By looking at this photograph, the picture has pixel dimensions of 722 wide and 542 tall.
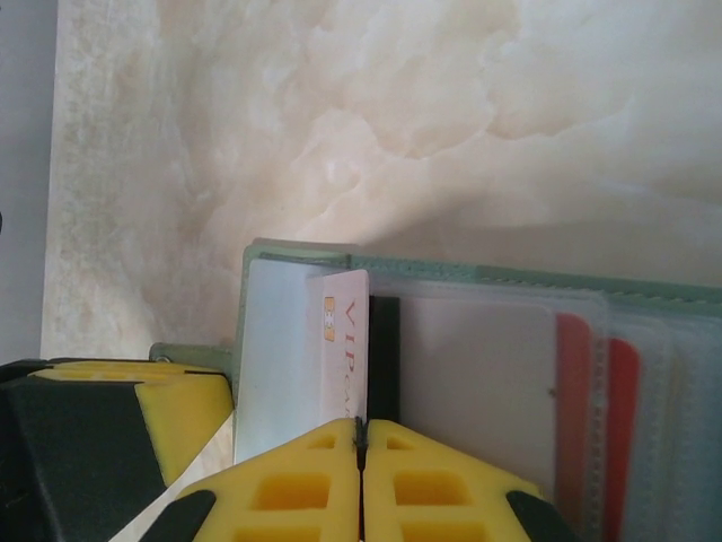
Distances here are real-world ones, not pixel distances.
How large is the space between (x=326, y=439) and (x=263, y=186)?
0.113 metres

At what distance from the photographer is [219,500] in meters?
0.061

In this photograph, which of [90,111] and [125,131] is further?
[90,111]

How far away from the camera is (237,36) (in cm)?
18.3

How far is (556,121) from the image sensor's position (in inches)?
3.60

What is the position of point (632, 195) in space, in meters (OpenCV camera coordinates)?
(0.050, -0.015, 0.082)

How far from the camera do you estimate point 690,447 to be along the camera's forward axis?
65 mm

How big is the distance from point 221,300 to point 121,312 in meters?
0.133

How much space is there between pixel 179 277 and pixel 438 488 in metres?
0.185

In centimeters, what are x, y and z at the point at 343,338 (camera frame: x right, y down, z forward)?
(-0.4, 1.5, 10.5)

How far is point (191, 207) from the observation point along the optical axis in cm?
21.2

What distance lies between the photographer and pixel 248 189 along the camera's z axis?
17.6cm

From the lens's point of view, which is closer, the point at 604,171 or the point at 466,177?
the point at 604,171

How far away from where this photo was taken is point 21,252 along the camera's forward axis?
51.4 cm

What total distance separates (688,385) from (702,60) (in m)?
0.054

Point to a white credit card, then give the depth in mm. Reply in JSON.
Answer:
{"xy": [339, 339], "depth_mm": 107}

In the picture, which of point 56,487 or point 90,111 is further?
point 90,111

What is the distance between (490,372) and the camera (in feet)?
0.270
